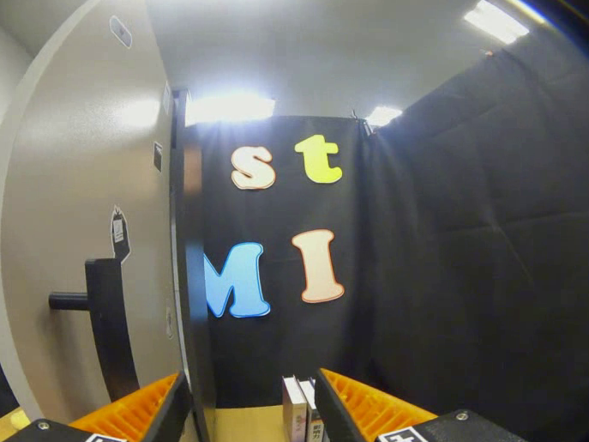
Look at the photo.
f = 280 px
| deeper object, point (284, 50) vs point (366, 393) | Point (284, 50) |
| line length point (345, 203) to point (254, 195) | 38.6 cm |
| larger camera distance point (344, 339) or point (345, 203) | Point (345, 203) |
| dist point (366, 393) to point (174, 351) | 34.4 cm |
| point (254, 195) range from camera | 111.0 cm |
| greater camera distance (point (174, 351), point (39, 358)) | Point (174, 351) |
